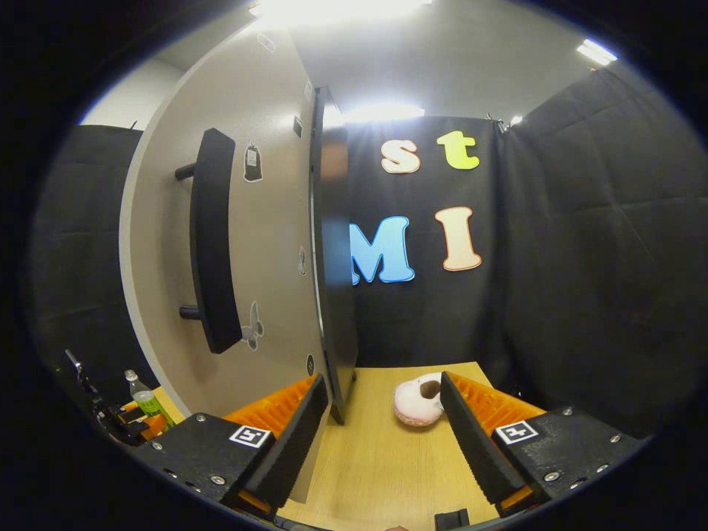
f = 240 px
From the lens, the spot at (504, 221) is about 800mm away.
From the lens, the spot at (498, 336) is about 767mm away.
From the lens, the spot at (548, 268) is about 579mm away.
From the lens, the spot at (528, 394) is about 551mm away.
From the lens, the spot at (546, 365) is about 502mm away.
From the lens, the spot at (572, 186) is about 466mm away.
